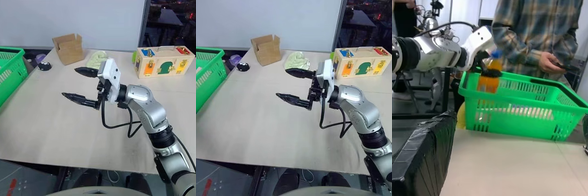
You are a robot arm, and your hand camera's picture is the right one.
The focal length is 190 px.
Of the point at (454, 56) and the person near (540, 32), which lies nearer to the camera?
The point at (454, 56), it seems.
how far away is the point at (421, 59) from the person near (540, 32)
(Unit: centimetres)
I get 66.1 centimetres.
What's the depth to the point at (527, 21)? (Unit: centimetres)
Its depth is about 85.2 centimetres.
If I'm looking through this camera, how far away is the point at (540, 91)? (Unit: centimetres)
Maybe 79.1 centimetres.
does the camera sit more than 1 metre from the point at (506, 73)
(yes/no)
no
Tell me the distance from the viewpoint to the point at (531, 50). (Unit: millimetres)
Its depth is about 837 millimetres.
